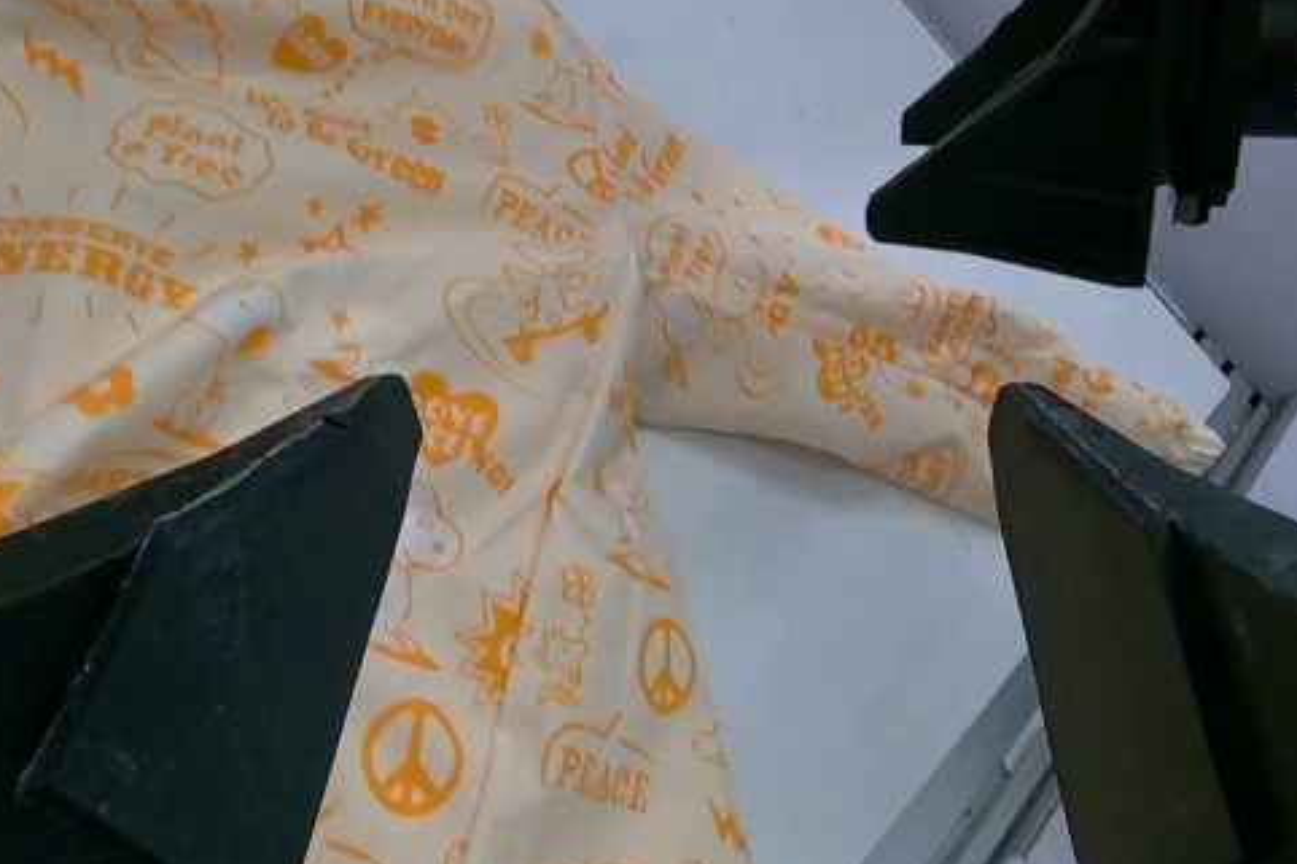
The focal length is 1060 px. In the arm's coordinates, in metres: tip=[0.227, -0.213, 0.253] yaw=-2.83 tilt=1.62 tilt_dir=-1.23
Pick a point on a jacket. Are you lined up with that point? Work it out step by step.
Jacket: at (434, 251)
Spot straight below the gripper: (301, 823)
Error right in the image ≈ -0.016 m, after correcting for the viewing angle (in raw pixels, the point is right of the landing spot)
Error up in the image ≈ 0.165 m
Image right, in the arm's axes = (cos(yaw), sin(yaw)) = (cos(-2.83), sin(-2.83)) = (-0.952, -0.307)
Image up, in the arm's axes = (-sin(yaw), cos(yaw)) = (0.307, -0.952)
Move = error right × image right + error up × image up = -0.016 × (-0.952, -0.307) + 0.165 × (0.307, -0.952) = (0.066, -0.152) m
Goal = tip + move = (0.227, -0.213) + (0.066, -0.152) = (0.293, -0.365) m
Distance to move = √(0.066² + (-0.152)²) = 0.166 m
Lined up (within 0.02 m)? 0.166 ≥ 0.02, so no
